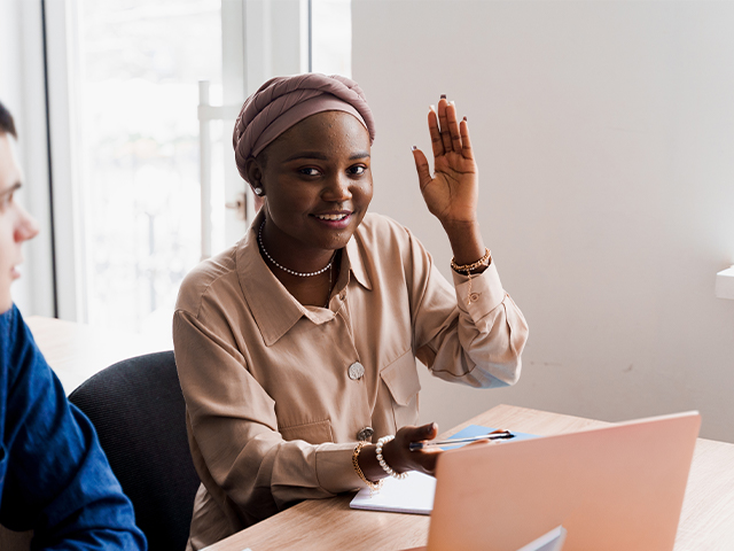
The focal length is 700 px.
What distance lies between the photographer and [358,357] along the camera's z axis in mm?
1259

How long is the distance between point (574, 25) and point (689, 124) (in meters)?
0.40

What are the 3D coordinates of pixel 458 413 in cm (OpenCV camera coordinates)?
(29, 44, 221)

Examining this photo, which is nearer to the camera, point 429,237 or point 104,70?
point 429,237

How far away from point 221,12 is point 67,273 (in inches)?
58.9

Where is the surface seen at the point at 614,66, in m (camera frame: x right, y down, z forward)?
(0.64, -0.54, 1.82)

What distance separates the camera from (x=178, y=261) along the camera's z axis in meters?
3.03

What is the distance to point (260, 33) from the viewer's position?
2568 millimetres

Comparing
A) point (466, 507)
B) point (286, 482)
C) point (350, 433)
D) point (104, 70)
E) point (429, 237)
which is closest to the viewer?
point (466, 507)

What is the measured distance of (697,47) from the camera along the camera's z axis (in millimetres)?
1703

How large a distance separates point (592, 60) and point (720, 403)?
94 centimetres

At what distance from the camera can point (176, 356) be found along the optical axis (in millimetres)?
1161

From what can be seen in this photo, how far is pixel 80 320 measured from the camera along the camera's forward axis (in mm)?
3361

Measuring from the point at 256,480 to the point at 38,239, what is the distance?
2.72 m

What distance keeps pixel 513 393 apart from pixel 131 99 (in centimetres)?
206

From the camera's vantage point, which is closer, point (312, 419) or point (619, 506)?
point (619, 506)

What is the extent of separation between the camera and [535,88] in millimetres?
1945

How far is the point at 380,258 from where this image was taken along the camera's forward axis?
4.55ft

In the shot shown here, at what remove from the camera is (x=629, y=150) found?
1.82m

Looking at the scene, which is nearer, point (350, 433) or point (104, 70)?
point (350, 433)

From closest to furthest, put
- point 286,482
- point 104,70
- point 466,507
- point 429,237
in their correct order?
point 466,507 < point 286,482 < point 429,237 < point 104,70

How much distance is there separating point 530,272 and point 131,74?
197 centimetres

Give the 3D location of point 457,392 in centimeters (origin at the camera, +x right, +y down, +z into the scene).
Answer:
(28, 37, 221)
